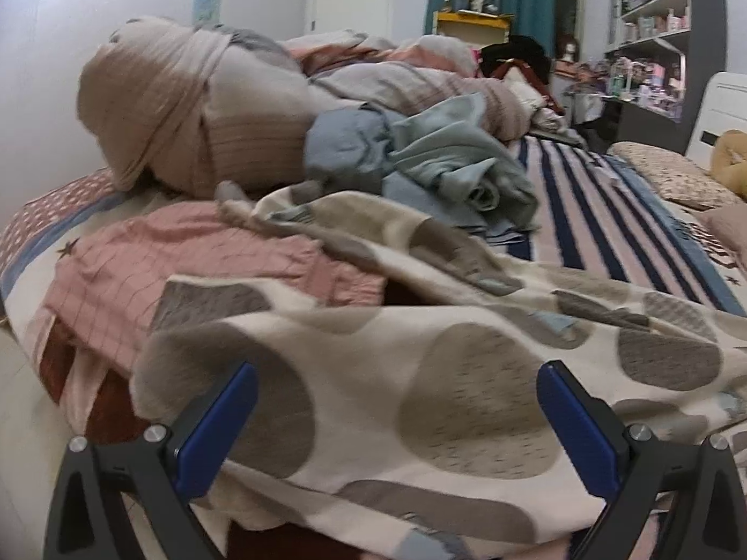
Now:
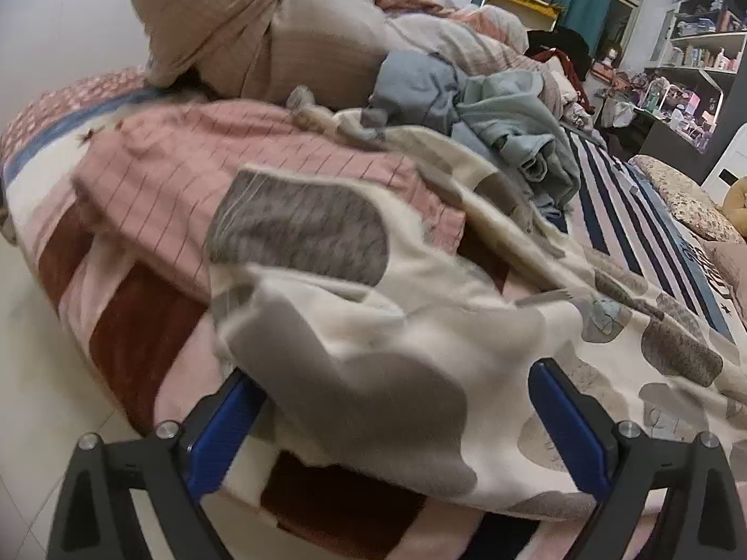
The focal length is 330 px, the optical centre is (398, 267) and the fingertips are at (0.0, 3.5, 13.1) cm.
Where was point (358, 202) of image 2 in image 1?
[256, 299]
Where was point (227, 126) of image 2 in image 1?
[165, 233]
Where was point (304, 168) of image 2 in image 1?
[218, 270]
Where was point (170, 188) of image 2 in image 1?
[117, 306]
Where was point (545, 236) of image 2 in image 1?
[500, 269]
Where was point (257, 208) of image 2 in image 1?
[179, 318]
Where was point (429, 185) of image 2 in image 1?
[343, 257]
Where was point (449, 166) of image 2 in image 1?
[379, 225]
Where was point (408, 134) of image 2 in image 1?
[335, 202]
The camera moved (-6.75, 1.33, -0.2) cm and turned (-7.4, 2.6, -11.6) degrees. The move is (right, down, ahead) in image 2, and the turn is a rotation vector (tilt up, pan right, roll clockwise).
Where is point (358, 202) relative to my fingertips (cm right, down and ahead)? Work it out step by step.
Match in image 1: (256, 299)
Lens distortion: too large to triangulate
Depth by eye ≈ 16.5 cm
Right of the camera = (x − centre x) × depth / focal length = (358 − 398) × 16.5 / 330 = -2.0 cm
Down from the camera = (y − centre y) × depth / focal length = (202 − 267) × 16.5 / 330 = -3.2 cm
From the fingertips = (right, down, depth) − fingertips = (-2.0, -3.2, 16.5) − (0.0, 3.5, 13.1) = (-2.0, -6.7, 3.4) cm
Between the fingers? no
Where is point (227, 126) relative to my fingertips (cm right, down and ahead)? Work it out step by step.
Match in image 1: (165, 233)
Lens distortion: too large to triangulate
Depth by eye ≈ 23.3 cm
Right of the camera ≈ -14.4 cm
Down from the camera ≈ -11.9 cm
From the fingertips = (right, down, depth) − fingertips = (-14.4, -11.9, 23.3) − (0.0, 3.5, 13.1) = (-14.4, -15.4, 10.2) cm
Between the fingers? no
